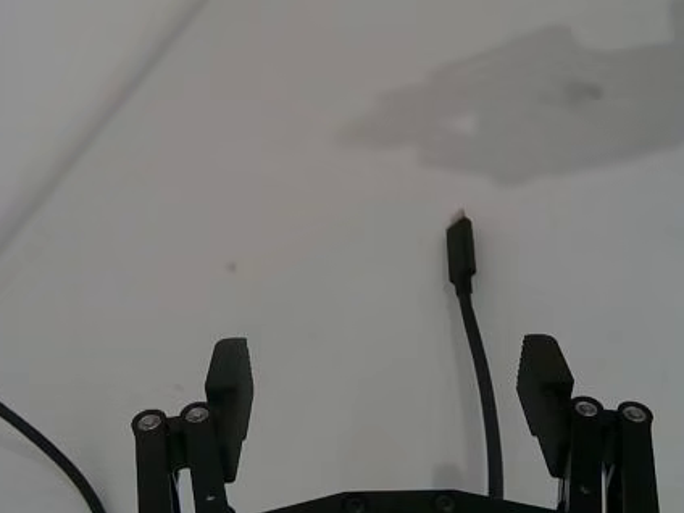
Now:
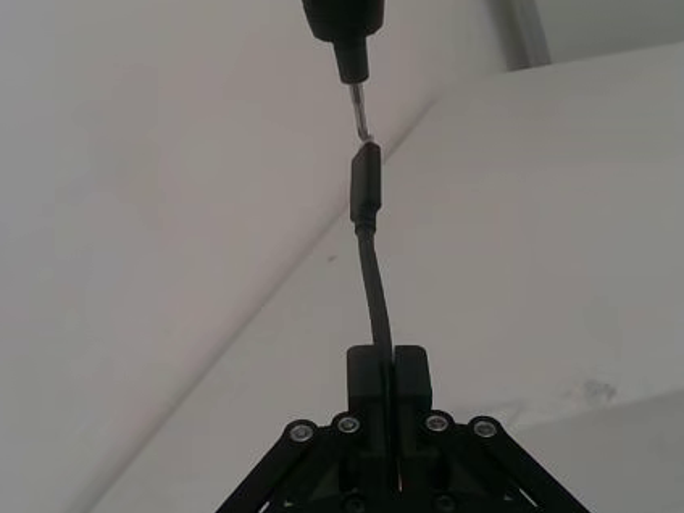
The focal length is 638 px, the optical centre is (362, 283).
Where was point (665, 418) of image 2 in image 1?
[656, 120]
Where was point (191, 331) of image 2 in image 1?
[109, 35]
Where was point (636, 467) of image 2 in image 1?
[617, 170]
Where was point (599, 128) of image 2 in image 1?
out of view
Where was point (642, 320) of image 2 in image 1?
[642, 15]
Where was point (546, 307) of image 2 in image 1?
[529, 2]
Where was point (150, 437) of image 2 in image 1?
[73, 158]
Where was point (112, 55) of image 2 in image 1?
out of view
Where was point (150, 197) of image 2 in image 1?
out of view
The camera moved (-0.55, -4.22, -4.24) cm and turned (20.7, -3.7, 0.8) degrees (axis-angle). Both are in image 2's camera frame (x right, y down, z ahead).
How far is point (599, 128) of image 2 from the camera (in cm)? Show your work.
Same point in image 1: out of view, so can't triangulate
Estimated depth: about 64.9 cm
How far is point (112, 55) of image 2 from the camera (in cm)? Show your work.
Same point in image 1: out of view, so can't triangulate
Estimated depth: about 46.5 cm
